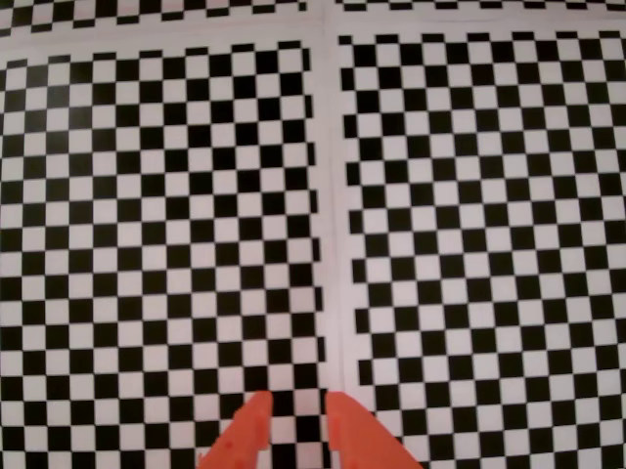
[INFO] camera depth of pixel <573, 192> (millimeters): 94
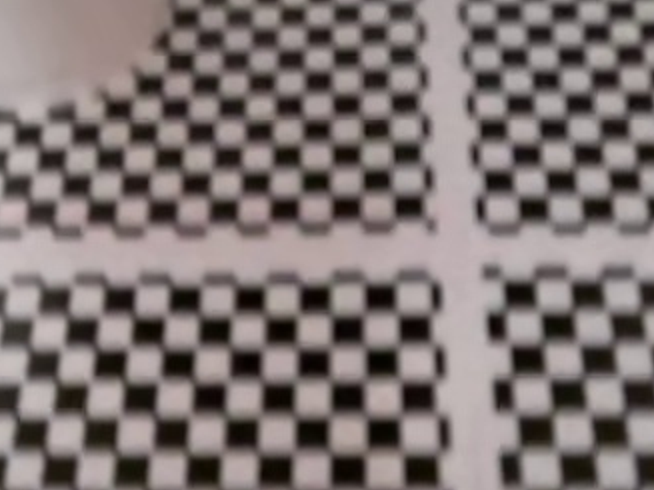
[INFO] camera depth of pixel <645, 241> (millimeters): 134
